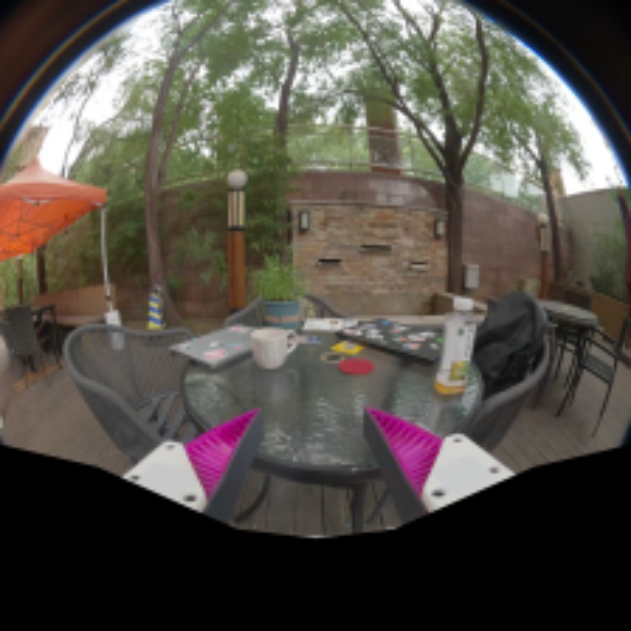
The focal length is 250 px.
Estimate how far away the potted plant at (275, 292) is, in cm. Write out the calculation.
Physical size: about 16.3 cm
Edges: (257, 292), (302, 292)
Apparent size = 302 - 257 = 45 px
Depth = focal length * physical size / apparent size = 250 * 16.3 / 45 = 90.6 cm
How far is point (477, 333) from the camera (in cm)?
76.0
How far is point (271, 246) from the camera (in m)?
3.119
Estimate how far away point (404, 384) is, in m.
0.500
